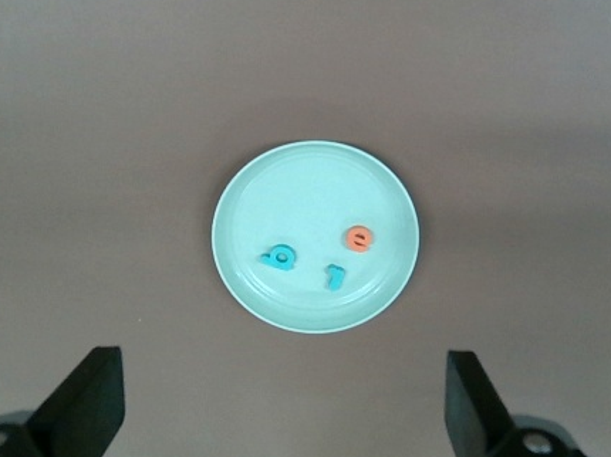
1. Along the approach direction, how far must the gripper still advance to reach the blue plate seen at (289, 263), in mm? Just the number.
377
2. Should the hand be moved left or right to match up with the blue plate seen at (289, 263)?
left
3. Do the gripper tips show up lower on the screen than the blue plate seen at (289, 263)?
yes
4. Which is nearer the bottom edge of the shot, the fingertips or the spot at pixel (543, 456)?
the spot at pixel (543, 456)
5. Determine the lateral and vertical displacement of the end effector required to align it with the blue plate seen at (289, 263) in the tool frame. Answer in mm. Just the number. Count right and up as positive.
(-22, -85)
